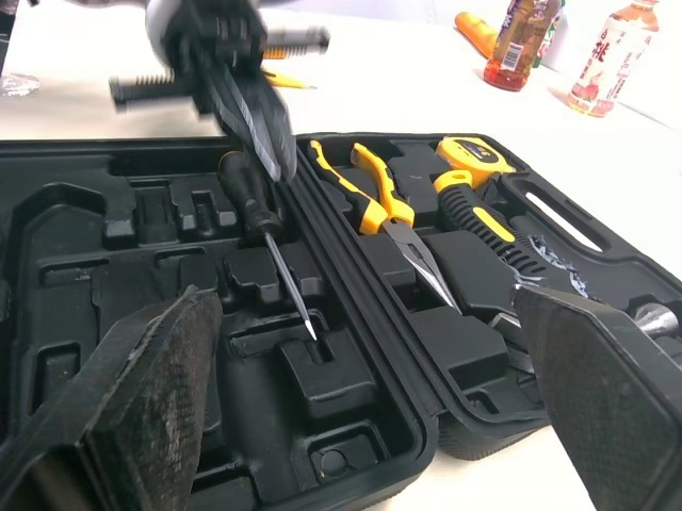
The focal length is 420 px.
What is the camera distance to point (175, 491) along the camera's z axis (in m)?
0.069

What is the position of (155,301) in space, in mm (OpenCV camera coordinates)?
(-78, 19, 175)

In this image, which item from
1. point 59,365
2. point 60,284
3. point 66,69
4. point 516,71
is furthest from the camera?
point 516,71

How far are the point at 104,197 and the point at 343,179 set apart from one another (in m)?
0.133

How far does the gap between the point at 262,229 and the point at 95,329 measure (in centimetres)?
8.9

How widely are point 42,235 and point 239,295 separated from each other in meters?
0.107

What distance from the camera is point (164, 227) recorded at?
22.5 cm

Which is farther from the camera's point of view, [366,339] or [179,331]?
[366,339]

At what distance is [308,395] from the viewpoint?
6.06 inches

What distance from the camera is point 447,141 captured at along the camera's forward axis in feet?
1.071

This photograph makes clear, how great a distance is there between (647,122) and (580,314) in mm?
665

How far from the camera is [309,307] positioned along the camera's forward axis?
0.651 feet

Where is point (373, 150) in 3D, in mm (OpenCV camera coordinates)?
(24, -80, 317)

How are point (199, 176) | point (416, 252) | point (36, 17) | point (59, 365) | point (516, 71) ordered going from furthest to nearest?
1. point (516, 71)
2. point (36, 17)
3. point (199, 176)
4. point (416, 252)
5. point (59, 365)

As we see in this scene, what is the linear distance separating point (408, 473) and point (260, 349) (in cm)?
7.9

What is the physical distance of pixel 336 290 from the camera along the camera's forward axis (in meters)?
0.192

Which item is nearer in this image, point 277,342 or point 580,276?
point 277,342

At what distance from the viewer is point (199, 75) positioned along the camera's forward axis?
0.225m

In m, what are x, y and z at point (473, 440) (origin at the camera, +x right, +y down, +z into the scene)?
(0.047, 0.066, 0.149)

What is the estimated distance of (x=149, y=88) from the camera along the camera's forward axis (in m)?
0.227

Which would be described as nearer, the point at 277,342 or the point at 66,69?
the point at 277,342

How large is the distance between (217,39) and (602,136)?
480 mm

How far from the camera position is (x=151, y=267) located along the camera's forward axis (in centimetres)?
19.8
